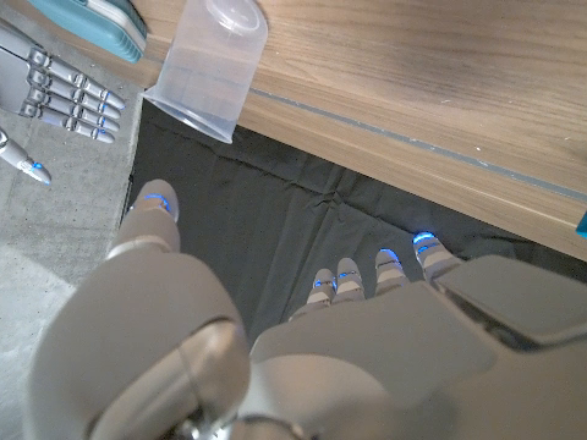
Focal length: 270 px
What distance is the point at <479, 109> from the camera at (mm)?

Its depth is about 226 millimeters.

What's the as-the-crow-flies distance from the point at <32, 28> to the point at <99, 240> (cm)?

Somewhere around 60 centimeters.

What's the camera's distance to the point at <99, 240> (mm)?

It's 950 millimeters away.

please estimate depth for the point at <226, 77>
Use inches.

Around 9 inches.

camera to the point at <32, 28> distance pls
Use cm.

Roughly 63 centimeters from the viewpoint.

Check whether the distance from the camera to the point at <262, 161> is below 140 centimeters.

Yes.

